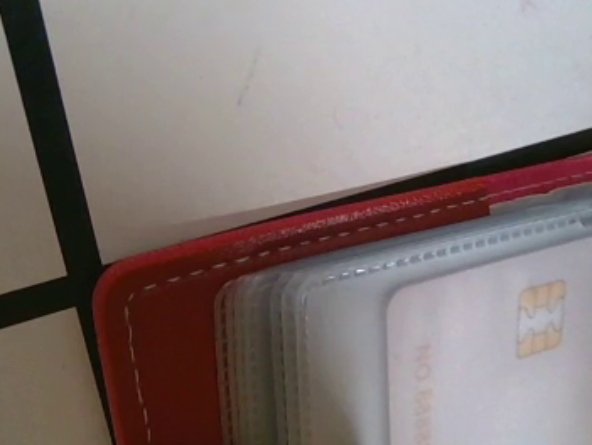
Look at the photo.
is the camera less than 160 millimetres away from point 403,412

Yes

In this image, is point 93,216 over 200 millimetres away from the camera?

No

Which is at less depth: point 574,267 or point 4,101?

Point 4,101

What's farther from the viewpoint: point 16,117 or point 429,56?

Point 429,56

Estimate depth: point 248,402. No need to be exact.

85 millimetres

